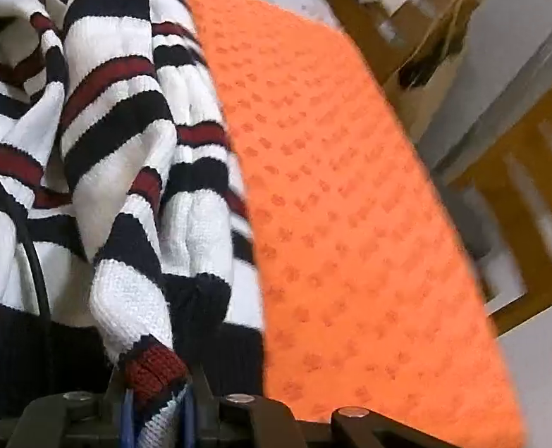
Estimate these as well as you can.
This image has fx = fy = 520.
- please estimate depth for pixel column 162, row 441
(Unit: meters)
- Depth: 0.105 m.
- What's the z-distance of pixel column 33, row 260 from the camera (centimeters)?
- It's about 18.9 cm away.
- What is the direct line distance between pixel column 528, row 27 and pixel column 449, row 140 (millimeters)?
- The distance is about 382 mm.
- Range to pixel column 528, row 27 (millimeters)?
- I'd say 1170 mm.
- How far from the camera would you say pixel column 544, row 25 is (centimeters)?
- Roughly 112.7 cm.
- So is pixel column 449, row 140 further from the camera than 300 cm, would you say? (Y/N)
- N
